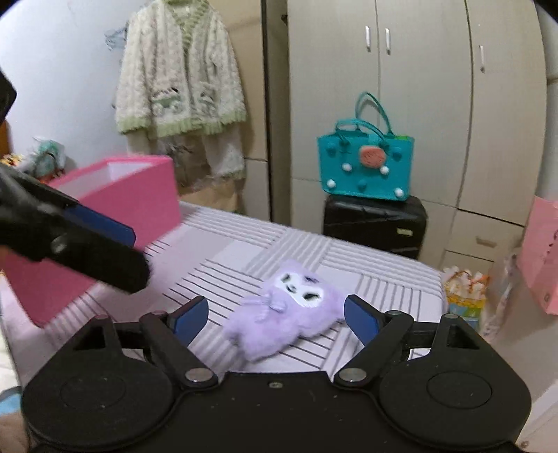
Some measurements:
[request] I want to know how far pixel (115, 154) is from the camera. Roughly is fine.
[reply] 123 cm
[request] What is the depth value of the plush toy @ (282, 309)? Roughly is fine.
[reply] 19 cm
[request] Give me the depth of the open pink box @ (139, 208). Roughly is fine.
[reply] 30 cm
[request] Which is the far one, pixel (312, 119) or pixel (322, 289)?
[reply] pixel (312, 119)
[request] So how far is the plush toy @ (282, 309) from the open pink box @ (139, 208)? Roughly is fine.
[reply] 23 cm
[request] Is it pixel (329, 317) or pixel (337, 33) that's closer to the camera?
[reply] pixel (329, 317)
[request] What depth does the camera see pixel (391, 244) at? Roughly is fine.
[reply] 75 cm
